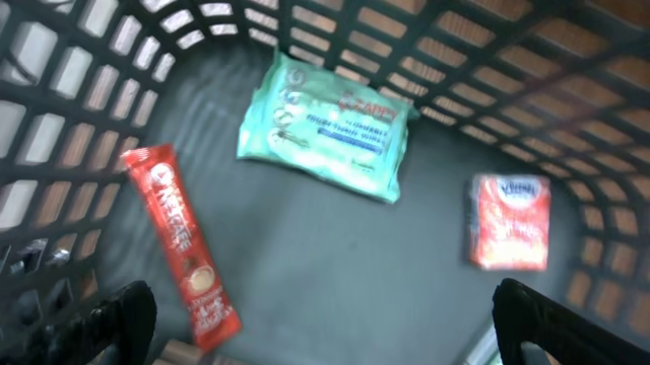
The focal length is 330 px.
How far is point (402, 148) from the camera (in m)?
0.247
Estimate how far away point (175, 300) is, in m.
0.254
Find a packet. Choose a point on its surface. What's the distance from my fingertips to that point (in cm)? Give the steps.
Where the fingertips would meet: at (323, 299), depth ≈ 9.5 cm
Packet: at (149, 161), depth ≈ 23.8 cm
Ahead = object depth − fingertip depth = 23.8 − 9.5 = 14.3 cm
Right of the fingertips ≈ -12.7 cm
Down from the fingertips ≈ -4.9 cm
Total distance = √(ahead² + right² + down²) = √(14.3² + (-12.7)² + (-4.9)²) = 19.7 cm
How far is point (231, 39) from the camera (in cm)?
24.9
